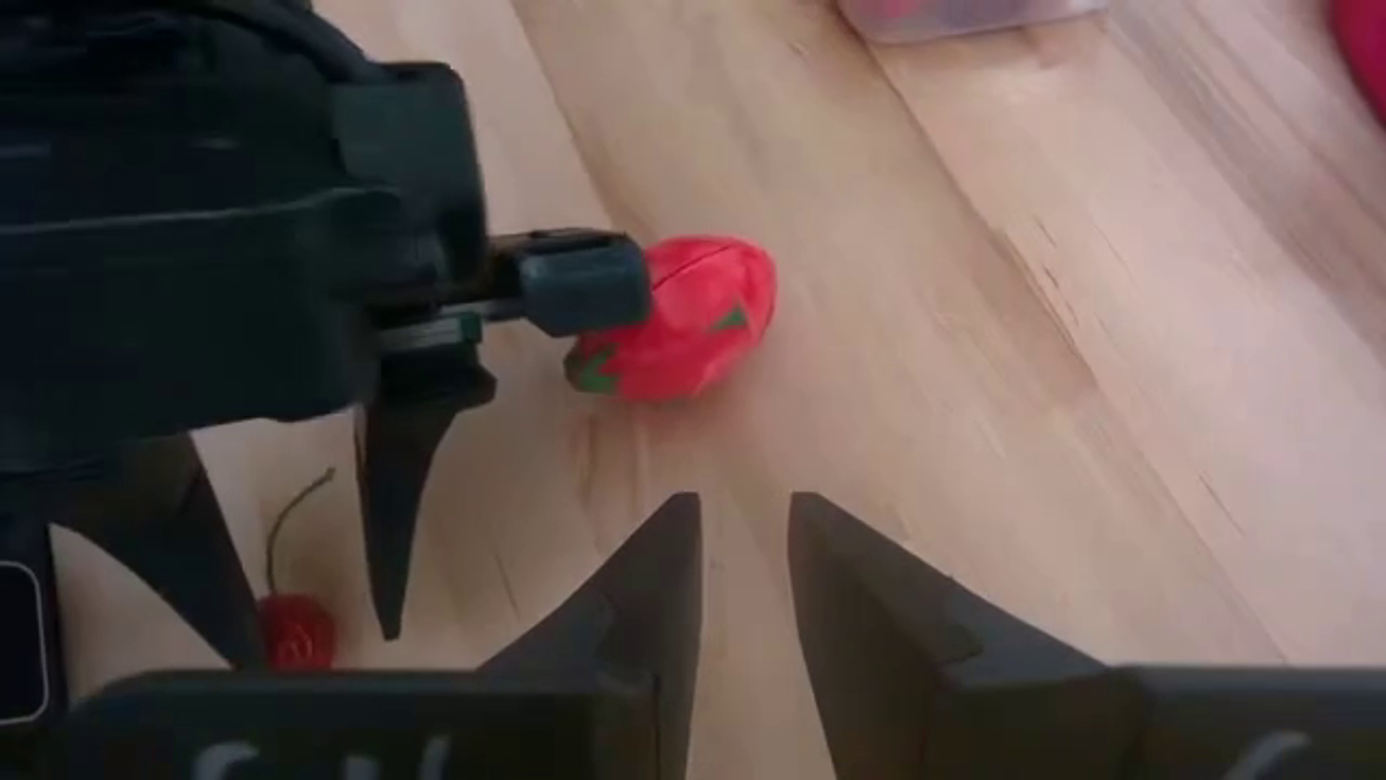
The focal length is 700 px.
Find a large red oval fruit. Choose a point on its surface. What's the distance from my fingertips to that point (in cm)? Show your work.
Where the fingertips would meet: pixel (754, 515), depth ≈ 10.9 cm
Large red oval fruit: pixel (652, 360), depth ≈ 20.2 cm
Ahead = object depth − fingertip depth = 20.2 − 10.9 = 9.3 cm
Right of the fingertips ≈ -2.0 cm
Down from the fingertips ≈ -2.9 cm
Straight-line distance = √(ahead² + right² + down²) = √(9.3² + (-2.0)² + (-2.9)²) = 9.9 cm
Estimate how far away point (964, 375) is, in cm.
25.0
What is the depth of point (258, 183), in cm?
9.2
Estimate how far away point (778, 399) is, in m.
0.241
